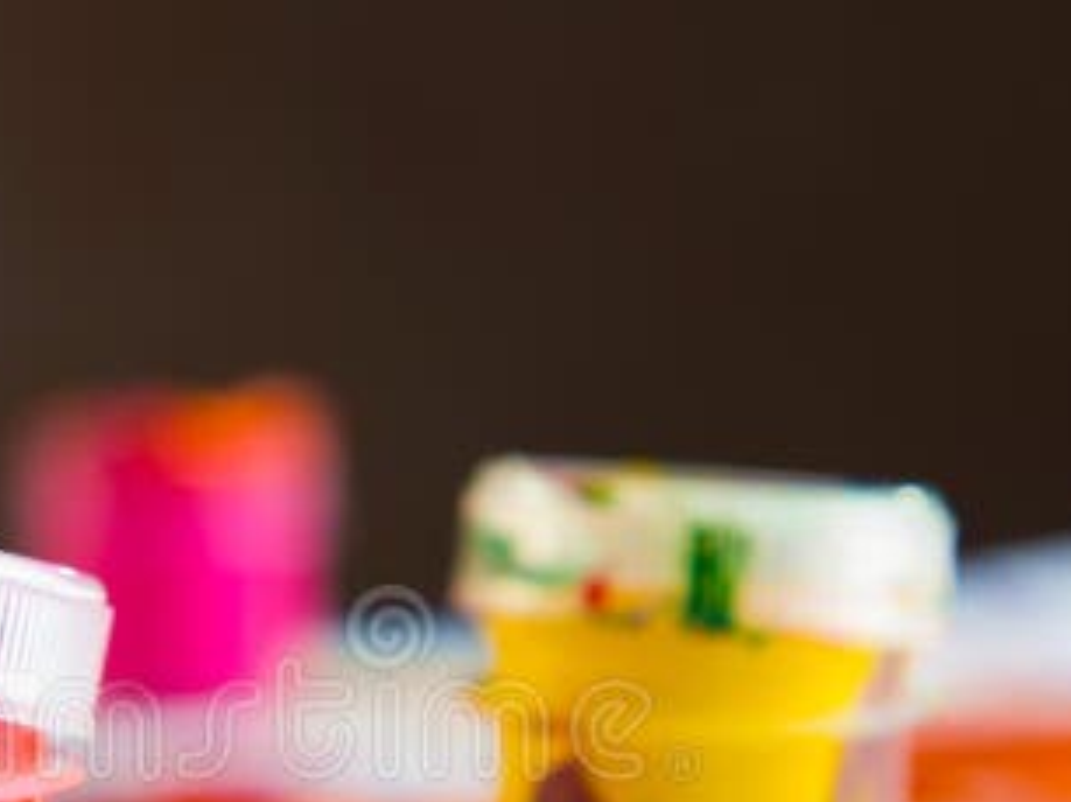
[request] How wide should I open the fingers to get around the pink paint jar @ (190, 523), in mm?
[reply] Somewhere near 38 mm.
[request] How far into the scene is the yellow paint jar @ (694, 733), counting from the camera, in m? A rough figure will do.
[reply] Looks like 0.31 m.
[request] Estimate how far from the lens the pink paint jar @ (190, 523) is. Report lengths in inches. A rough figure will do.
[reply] It's 19 in away.
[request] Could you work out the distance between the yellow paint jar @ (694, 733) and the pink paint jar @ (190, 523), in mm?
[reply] My estimate is 176 mm.
